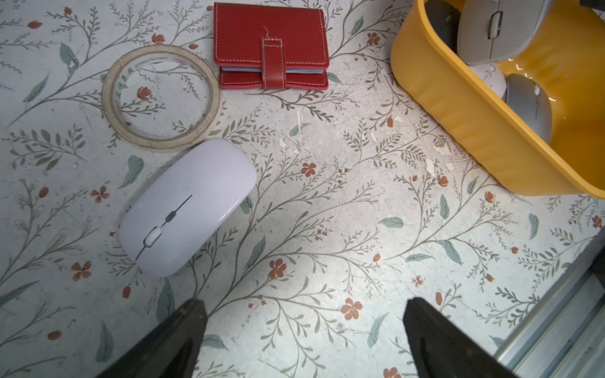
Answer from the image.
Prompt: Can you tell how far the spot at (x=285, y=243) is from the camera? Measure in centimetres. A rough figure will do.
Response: The spot at (x=285, y=243) sits about 19cm away.

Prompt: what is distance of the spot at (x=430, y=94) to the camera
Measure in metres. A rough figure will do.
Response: Roughly 0.21m.

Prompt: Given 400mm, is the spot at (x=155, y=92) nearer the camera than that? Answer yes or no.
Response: Yes.

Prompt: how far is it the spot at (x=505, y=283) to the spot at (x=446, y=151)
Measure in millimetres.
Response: Straight line: 138mm.

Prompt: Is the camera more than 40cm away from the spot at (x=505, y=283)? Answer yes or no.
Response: No.

